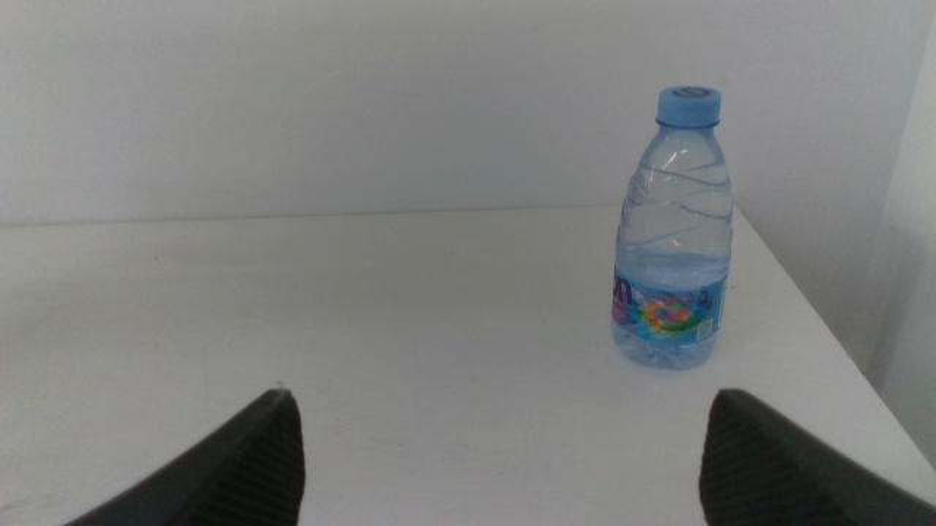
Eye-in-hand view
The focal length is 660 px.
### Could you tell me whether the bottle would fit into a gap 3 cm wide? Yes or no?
No.

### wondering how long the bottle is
16.4 cm.

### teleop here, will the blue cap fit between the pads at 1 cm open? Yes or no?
No.

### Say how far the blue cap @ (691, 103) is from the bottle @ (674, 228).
6.8 cm.

